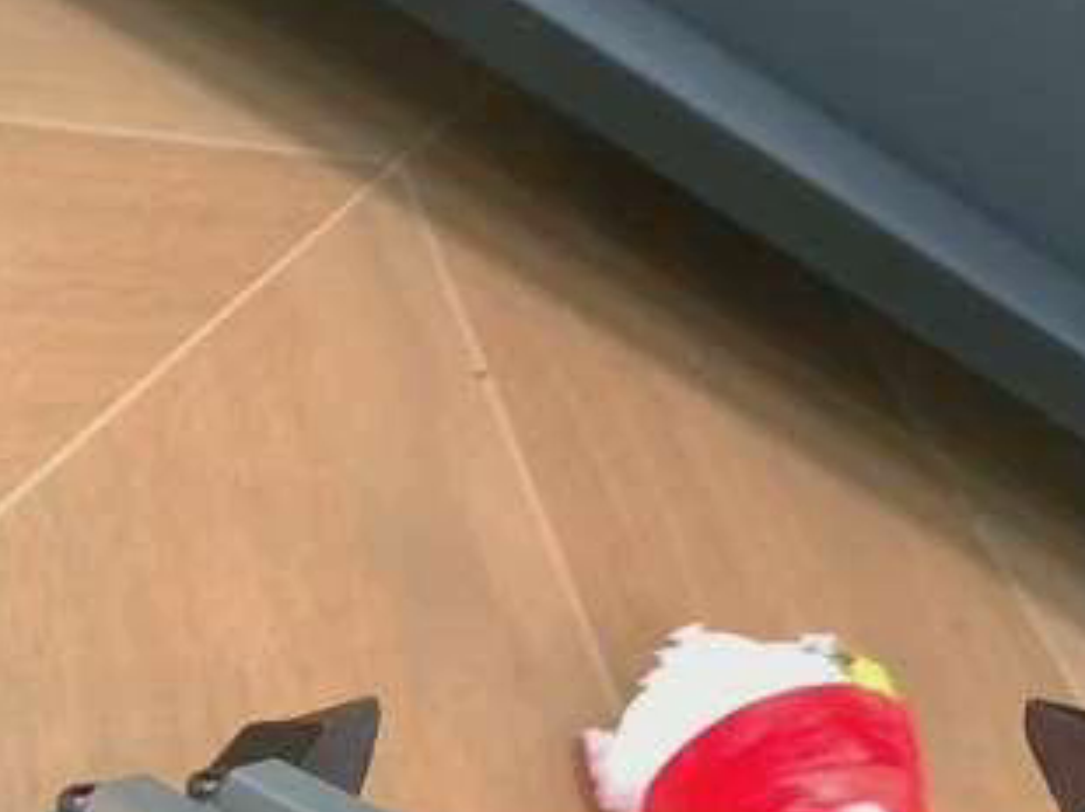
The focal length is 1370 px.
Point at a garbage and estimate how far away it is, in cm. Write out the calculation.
Location: (754, 743)
Edges: (586, 736), (918, 736)
Size in pixels = 918 - 586 = 332 px
Physical size ≈ 6.3 cm
Distance = focal length · physical size / size in pixels = 1370 · 6.3 / 332 = 26.0 cm
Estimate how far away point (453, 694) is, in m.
0.277
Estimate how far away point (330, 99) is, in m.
0.382
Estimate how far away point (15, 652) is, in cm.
24.2
